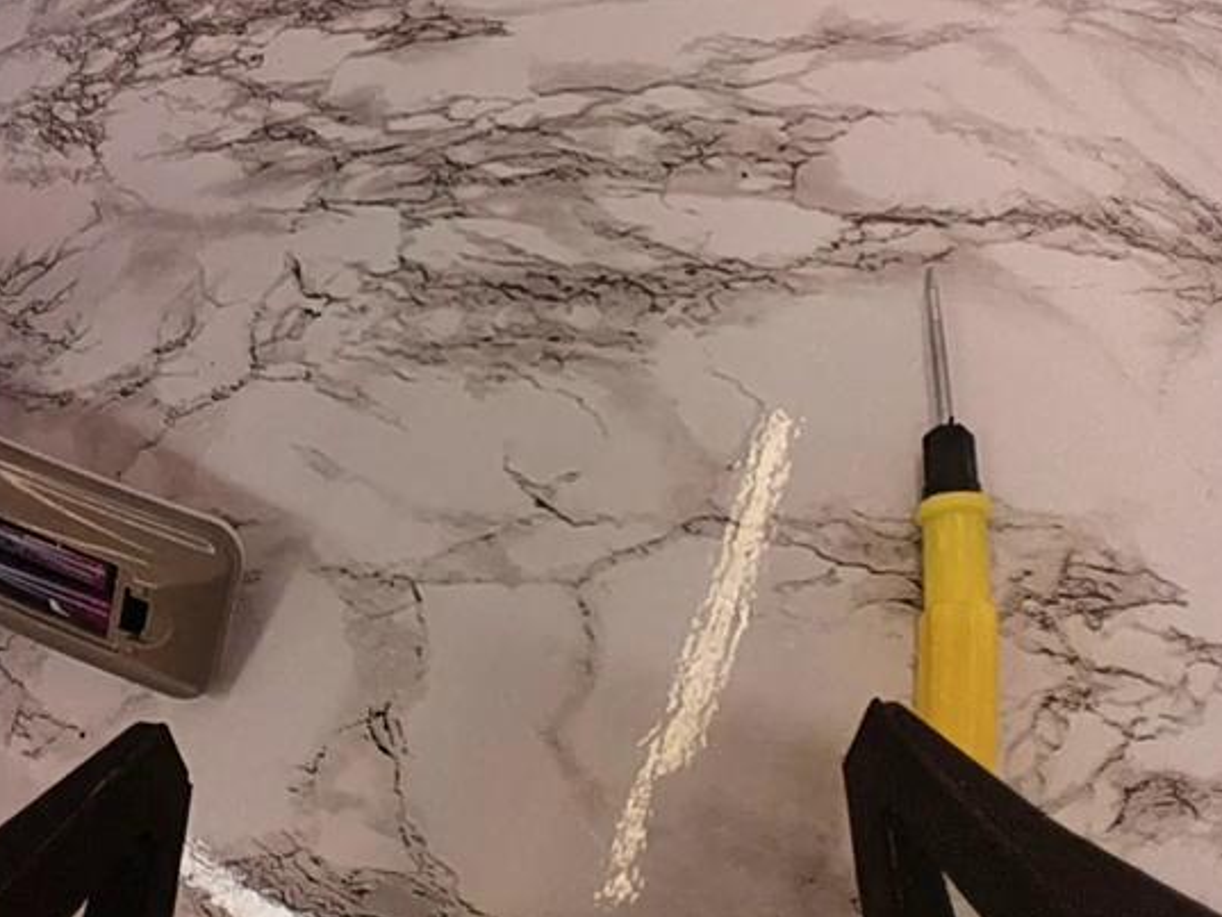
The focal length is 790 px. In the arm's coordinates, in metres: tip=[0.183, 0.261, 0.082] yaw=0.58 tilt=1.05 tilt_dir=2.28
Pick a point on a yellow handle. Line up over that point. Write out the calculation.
Yellow handle: at (954, 658)
Where the gripper would land: (591, 788)
Offset right in the image ≈ 0.080 m
Offset up in the image ≈ 0.017 m
Image right, in the arm's axes = (cos(yaw), sin(yaw)) = (cos(0.58), sin(0.58)) = (0.836, 0.548)
Image up, in the arm's axes = (-sin(yaw), cos(yaw)) = (-0.548, 0.836)
Move = offset right * image right + offset up * image up = 0.080 * (0.836, 0.548) + 0.017 * (-0.548, 0.836) = (0.058, 0.058) m
New position = tip + move = (0.183, 0.261) + (0.058, 0.058) = (0.241, 0.319) m
Length of the move = sqrt(0.058^2 + 0.058^2) = 0.082 m
Lined up before moving (within 0.02 m)? 0.082 >= 0.02, so no
